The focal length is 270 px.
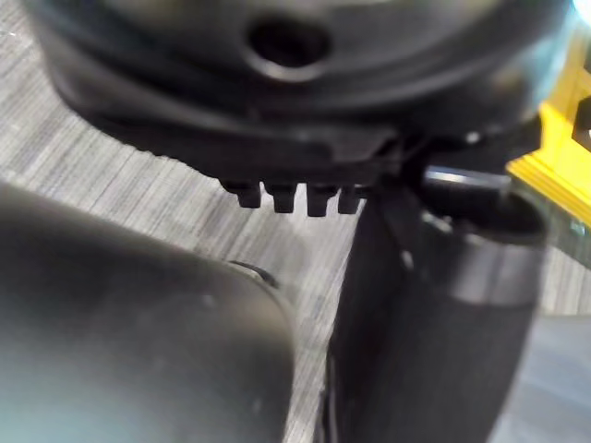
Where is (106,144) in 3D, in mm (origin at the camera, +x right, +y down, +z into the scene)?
(-432, -196, 591)

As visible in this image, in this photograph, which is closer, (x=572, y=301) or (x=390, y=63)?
(x=390, y=63)

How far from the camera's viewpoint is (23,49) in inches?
22.66

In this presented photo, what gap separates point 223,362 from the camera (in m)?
0.067

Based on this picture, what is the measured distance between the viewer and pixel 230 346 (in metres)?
0.070

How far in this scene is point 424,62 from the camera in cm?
4.3

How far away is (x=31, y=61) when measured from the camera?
22.74 inches

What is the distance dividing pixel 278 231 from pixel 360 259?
59.0 cm

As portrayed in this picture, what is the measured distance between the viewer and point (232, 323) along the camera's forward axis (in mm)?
74

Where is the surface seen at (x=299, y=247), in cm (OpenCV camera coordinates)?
(-1.9, 2.9, 65.7)

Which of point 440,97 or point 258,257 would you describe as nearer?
point 440,97

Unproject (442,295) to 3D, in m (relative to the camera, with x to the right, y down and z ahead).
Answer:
(0.024, 0.011, 0.049)

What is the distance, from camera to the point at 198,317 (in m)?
0.070

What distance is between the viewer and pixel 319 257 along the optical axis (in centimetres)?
66.5

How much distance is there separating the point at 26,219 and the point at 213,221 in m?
0.557

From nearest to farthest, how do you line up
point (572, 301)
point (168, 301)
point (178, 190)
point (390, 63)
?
1. point (390, 63)
2. point (168, 301)
3. point (178, 190)
4. point (572, 301)

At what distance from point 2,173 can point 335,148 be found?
79.8 cm

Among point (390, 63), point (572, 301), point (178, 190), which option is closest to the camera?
point (390, 63)

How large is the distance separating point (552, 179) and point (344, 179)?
2.525 feet

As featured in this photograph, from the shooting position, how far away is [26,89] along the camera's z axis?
22.41 inches

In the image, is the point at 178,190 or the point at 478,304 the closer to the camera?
the point at 478,304

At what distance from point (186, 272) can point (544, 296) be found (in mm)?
1031
